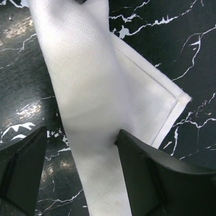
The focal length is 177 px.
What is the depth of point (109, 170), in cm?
16.3
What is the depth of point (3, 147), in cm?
17.9
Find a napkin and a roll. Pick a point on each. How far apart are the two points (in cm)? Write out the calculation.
Napkin: pixel (161, 97), depth ≈ 16.8 cm
Roll: pixel (85, 103), depth ≈ 14.9 cm
Difference in the image plane ≈ 7.4 cm
Depth difference = 16.8 - 14.9 = 1.9 cm
Total distance = √(difference in the image plane² + depth difference²) = √(7.4² + 1.9²) = 7.6 cm
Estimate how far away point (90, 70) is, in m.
0.142
